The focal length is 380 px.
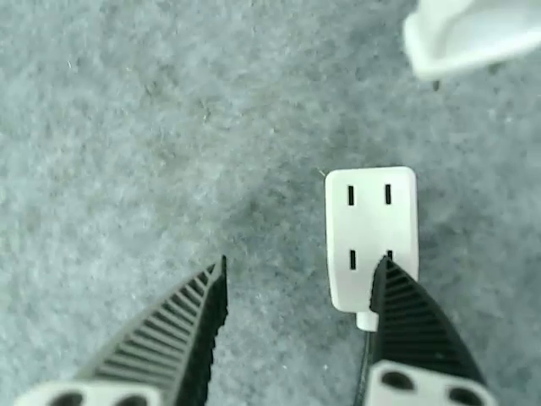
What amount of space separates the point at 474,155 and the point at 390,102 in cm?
3.2

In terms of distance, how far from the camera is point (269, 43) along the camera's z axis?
146 mm

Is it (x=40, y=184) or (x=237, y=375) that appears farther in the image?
(x=40, y=184)

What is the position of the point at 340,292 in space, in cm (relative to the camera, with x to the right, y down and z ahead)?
(2.6, 3.2, 13.1)

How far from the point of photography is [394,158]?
133 millimetres

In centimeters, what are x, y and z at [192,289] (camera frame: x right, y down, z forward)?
(-1.9, 2.5, 10.5)

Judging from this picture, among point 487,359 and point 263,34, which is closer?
point 487,359

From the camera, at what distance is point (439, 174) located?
129mm

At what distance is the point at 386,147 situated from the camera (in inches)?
5.26

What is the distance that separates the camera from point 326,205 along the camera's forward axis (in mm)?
134

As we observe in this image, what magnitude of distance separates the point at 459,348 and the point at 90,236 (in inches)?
5.42

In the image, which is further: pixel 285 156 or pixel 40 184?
pixel 40 184

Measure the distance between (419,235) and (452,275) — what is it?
0.052 feet

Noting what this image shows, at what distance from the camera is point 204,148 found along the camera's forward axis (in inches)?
5.85

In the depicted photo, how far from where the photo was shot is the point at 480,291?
0.405 ft

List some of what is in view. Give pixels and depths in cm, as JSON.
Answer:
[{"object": "outlet socket", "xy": [371, 227], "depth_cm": 12.9}]

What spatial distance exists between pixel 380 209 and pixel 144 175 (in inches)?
3.62

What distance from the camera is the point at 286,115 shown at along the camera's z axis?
5.60 inches
